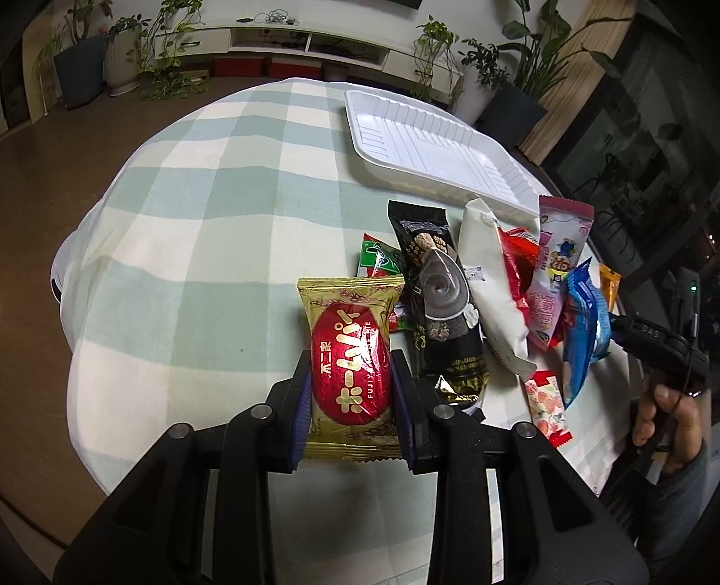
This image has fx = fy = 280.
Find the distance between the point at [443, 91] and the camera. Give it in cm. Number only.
150.7
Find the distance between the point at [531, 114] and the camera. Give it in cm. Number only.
151.2
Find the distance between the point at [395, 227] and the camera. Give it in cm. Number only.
17.2
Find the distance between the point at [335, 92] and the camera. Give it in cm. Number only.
37.7
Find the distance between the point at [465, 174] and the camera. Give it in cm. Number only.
33.6
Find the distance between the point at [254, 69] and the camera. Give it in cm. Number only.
136.3
